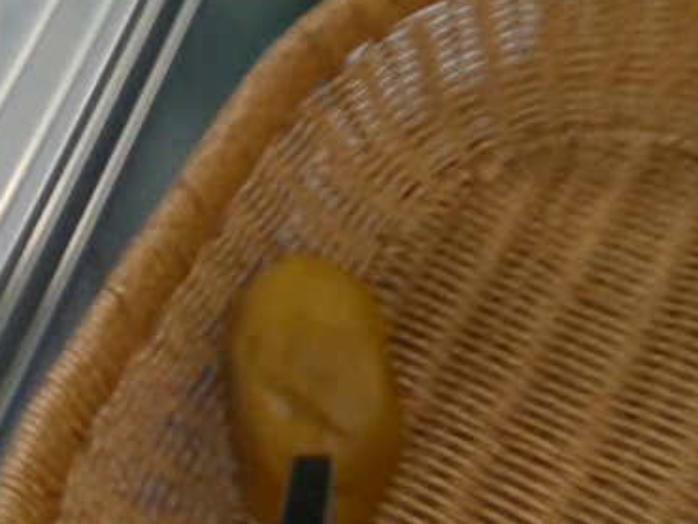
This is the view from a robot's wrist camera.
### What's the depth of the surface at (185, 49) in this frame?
64.3 cm

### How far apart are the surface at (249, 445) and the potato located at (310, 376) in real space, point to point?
2.9 cm

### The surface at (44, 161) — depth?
53.5 cm

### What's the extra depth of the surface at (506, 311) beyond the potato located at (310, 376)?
5.7 cm

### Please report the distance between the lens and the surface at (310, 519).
14.5 cm

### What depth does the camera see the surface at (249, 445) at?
34.8 cm

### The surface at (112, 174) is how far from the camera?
57.6 cm

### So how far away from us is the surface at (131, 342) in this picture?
36.4 cm

